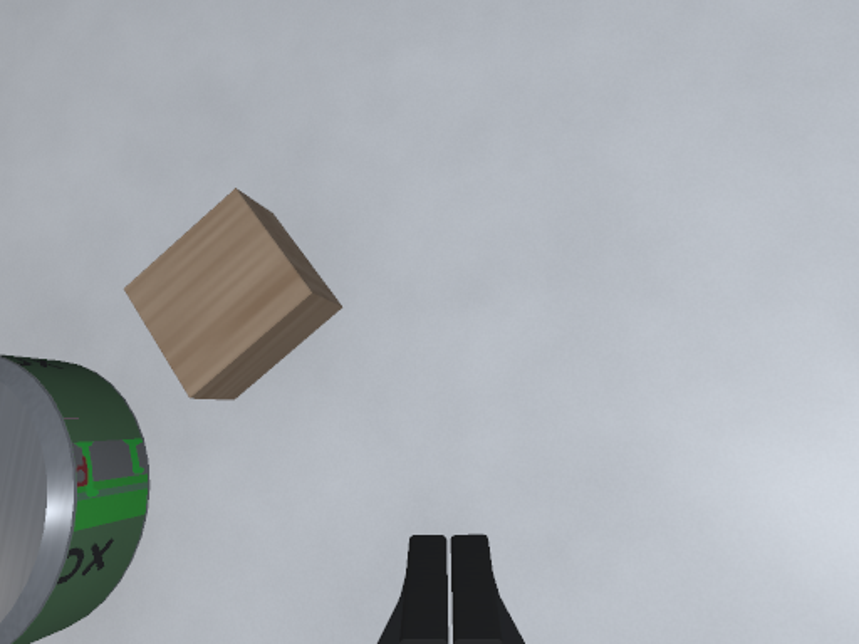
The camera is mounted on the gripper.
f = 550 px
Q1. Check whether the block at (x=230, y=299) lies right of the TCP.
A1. No.

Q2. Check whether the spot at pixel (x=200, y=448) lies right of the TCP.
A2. No.

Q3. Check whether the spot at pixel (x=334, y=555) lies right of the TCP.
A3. No.

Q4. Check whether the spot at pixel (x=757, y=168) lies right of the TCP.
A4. Yes.

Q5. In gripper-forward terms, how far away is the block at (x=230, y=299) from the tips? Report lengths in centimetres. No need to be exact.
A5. 3 cm.

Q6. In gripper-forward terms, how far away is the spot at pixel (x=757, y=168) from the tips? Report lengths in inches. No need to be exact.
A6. 1 in.

